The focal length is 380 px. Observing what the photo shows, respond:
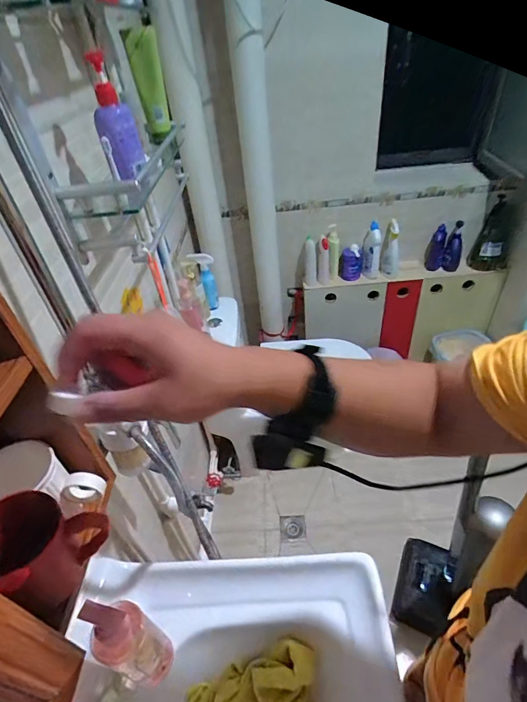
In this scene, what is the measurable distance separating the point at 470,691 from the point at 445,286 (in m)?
1.561

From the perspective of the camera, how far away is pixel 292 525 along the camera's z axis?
1.565 m

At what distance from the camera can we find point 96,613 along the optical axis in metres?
0.450

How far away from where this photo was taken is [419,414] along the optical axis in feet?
1.167

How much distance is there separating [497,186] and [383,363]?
135.9cm

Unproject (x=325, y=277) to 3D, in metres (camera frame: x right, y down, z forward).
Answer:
(0.274, -0.326, 1.664)

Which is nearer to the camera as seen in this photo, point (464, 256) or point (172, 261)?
point (172, 261)

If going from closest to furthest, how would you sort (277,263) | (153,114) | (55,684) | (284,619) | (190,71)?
(55,684), (284,619), (153,114), (190,71), (277,263)

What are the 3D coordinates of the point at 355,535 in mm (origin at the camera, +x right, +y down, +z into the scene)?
(379, 761, 1554)

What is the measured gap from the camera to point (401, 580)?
1.314 m

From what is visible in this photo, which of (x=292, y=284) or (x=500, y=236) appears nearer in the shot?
(x=500, y=236)

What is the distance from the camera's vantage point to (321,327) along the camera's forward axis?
1945 millimetres

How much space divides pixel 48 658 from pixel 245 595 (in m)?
0.398

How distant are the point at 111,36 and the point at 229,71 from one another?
0.512m

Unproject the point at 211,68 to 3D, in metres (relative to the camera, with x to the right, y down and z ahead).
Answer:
(-0.160, -0.869, 1.159)

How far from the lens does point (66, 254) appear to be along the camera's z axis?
18.54 inches

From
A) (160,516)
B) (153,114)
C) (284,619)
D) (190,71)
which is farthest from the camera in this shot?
(190,71)

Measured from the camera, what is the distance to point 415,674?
2.349 ft

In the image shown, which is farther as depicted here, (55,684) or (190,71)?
(190,71)

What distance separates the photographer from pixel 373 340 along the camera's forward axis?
6.503 ft

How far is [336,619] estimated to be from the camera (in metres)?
0.616

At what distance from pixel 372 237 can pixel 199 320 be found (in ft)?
2.674

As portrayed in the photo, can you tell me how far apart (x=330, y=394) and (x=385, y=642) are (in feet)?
1.642
